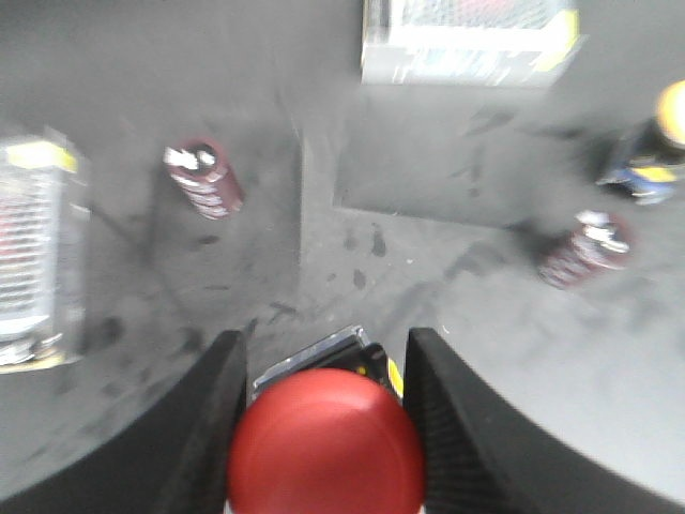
Operator: how far is point (320,304) from point (107,104) in real life
(Unit: m)
Robot: about 0.206 meters
Operator: how far is point (46,337) from point (88,207) in real life
(Unit: m)
Robot: about 0.095 meters
Operator: how far is point (46,486) from point (157,72) in real life
(Unit: m)
Robot: about 0.356 meters
Operator: I'd like the distance from the camera to point (46,486). (Unit: m)
Robot: about 0.065 meters
Operator: From the camera, how far is point (46,337)? (Unit: m)
Robot: about 0.273 meters
Operator: Depth check: is point (157,72) in front of point (320,304) from the camera's point of view? Answer yes or no.
Robot: no
